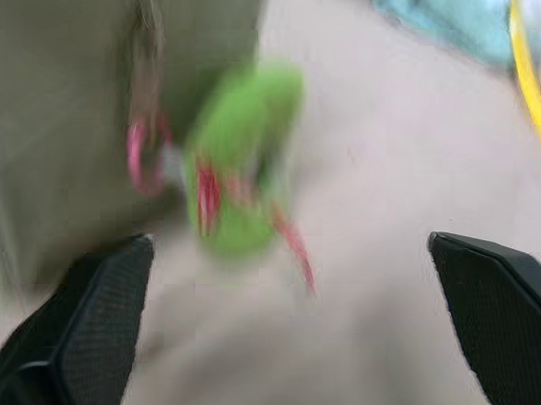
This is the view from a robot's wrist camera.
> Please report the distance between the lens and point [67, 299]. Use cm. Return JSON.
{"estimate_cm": 6.5}
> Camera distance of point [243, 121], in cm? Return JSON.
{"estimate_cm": 11.4}
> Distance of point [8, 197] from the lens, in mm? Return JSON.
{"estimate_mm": 87}
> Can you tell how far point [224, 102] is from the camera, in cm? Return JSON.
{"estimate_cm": 11.2}
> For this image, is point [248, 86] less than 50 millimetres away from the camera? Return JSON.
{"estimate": false}
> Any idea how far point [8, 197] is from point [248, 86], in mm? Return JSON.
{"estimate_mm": 70}
